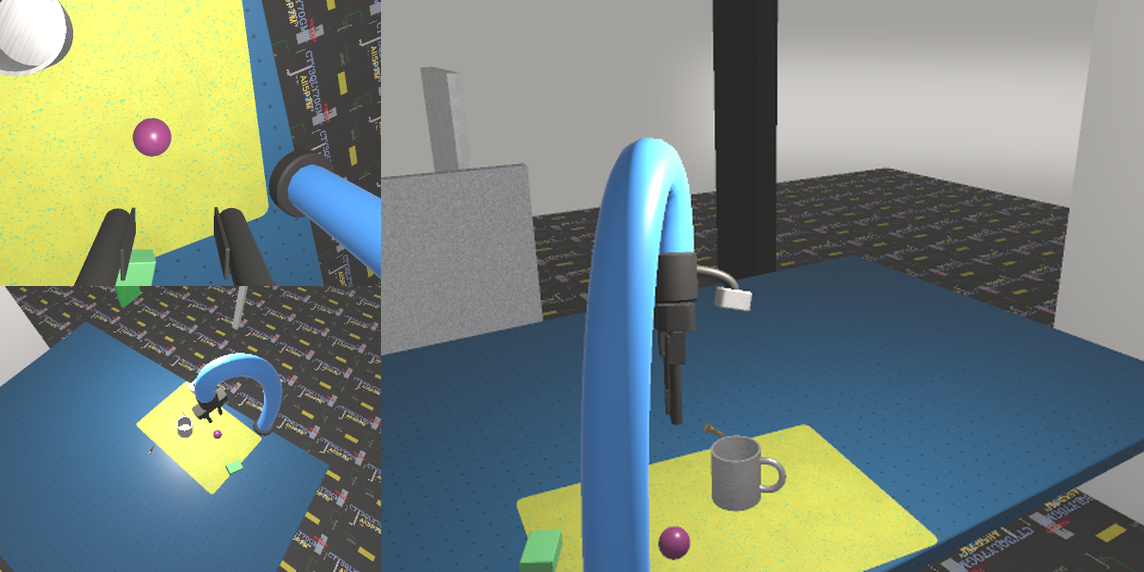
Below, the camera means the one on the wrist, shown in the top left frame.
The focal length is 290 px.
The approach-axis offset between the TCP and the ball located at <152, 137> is 0.144 meters.
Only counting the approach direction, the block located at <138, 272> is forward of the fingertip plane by 0.161 meters.
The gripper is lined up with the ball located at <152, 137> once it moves 0.022 meters to the left and 0.003 meters up.
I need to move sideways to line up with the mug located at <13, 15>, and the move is 0.142 meters to the left.
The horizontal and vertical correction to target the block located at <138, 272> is 0.042 meters to the left and 0.159 meters down.
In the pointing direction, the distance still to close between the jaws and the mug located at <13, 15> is 0.143 meters.
